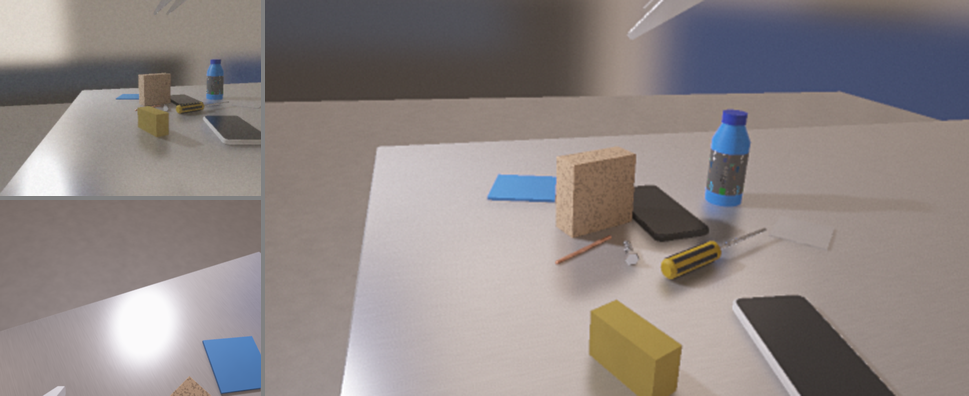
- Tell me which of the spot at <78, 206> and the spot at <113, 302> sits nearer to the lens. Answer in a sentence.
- The spot at <113, 302> is nearer the lens.
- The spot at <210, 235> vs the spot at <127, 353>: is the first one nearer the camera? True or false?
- False.
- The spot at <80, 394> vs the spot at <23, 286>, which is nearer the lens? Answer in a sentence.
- The spot at <80, 394> is nearer.
